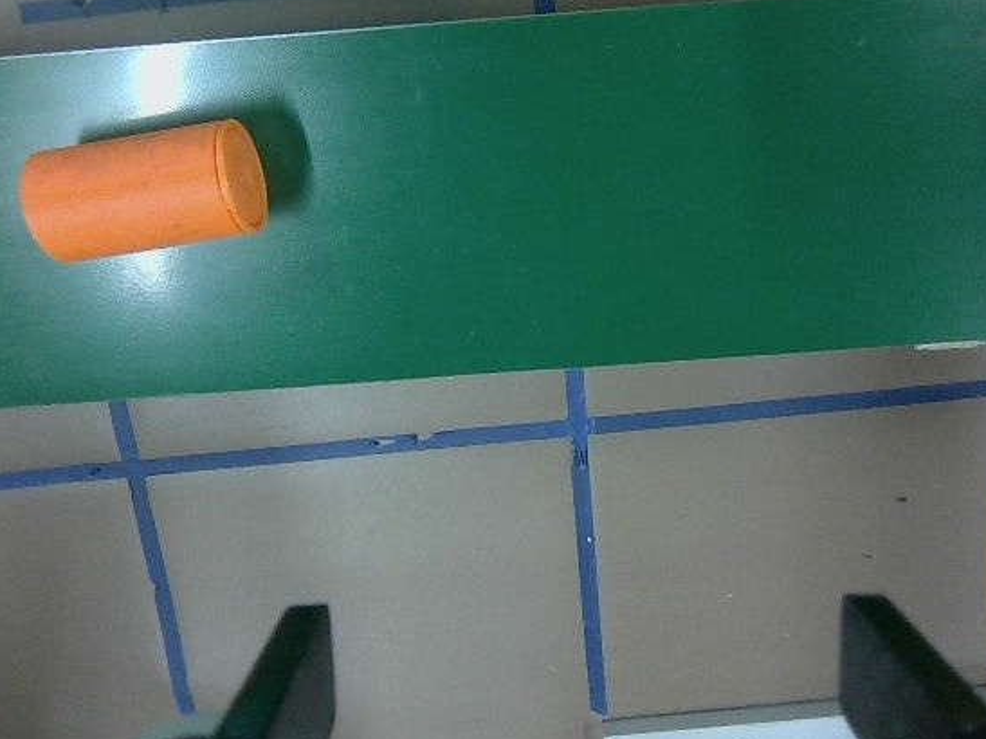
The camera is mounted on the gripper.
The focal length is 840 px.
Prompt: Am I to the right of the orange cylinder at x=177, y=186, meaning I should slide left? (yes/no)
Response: Yes.

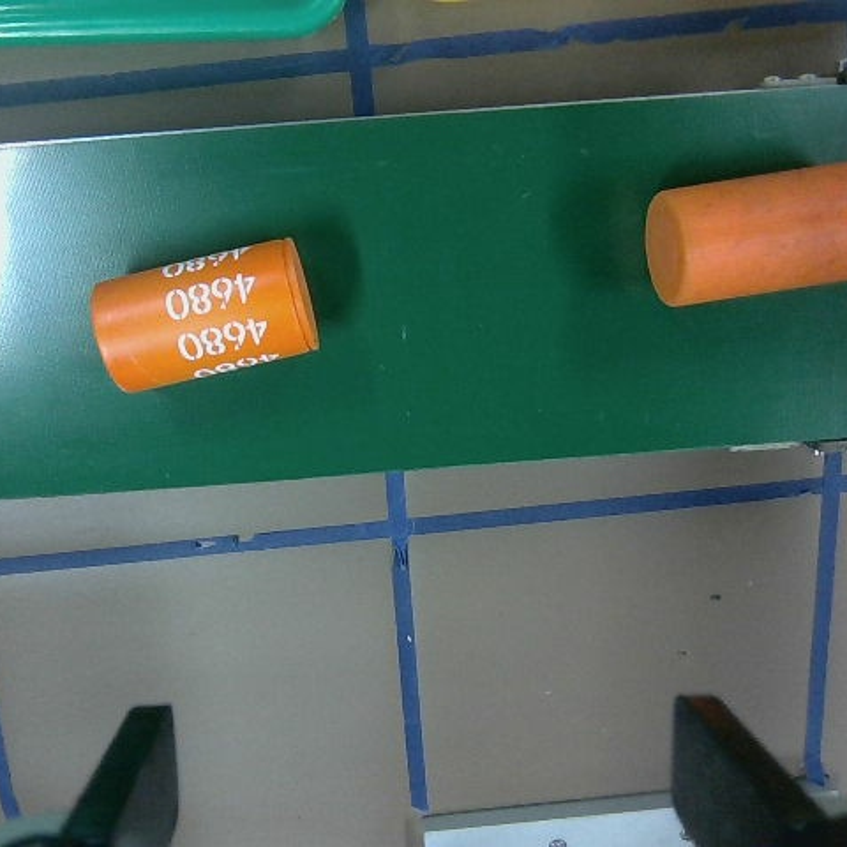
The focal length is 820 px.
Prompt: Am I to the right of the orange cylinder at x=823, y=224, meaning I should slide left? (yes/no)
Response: No.

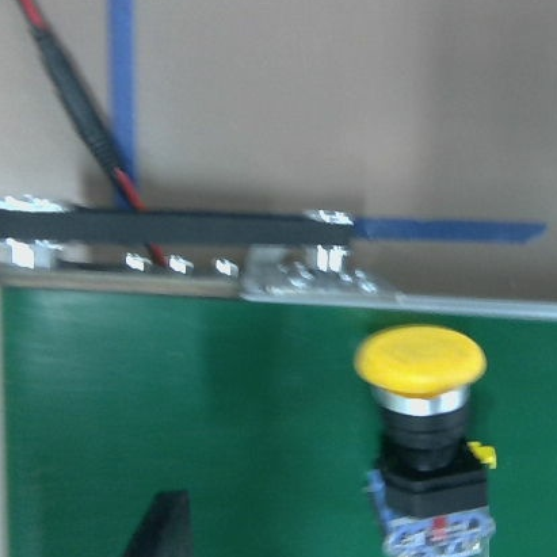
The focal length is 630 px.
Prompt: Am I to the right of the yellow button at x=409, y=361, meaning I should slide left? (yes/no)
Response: No.

